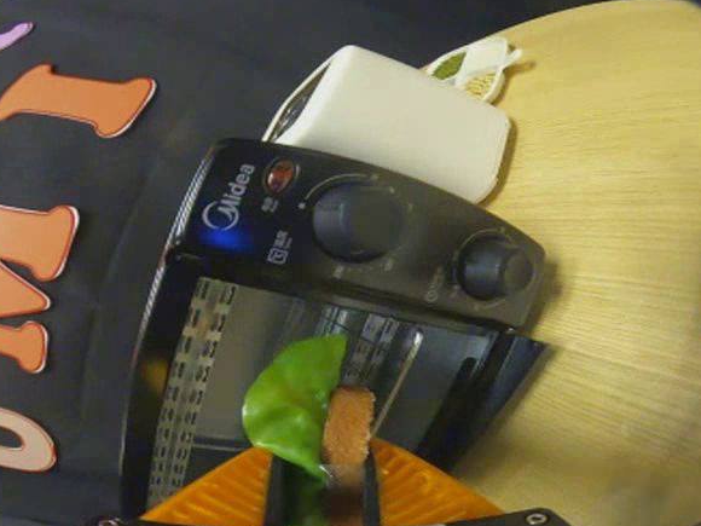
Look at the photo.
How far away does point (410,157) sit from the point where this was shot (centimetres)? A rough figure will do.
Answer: Point (410,157) appears at a camera distance of 26 centimetres.
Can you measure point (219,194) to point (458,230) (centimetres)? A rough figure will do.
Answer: The direct distance between point (219,194) and point (458,230) works out to 10 centimetres.
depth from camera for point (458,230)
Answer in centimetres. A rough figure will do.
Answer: In this image, the depth of point (458,230) is roughly 17 centimetres.
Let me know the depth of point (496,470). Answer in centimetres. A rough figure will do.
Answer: Seen from the camera, point (496,470) lies at a depth of 19 centimetres.
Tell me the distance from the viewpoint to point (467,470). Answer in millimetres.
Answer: The camera is separated from point (467,470) by 205 millimetres.
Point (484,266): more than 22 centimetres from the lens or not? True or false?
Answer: False
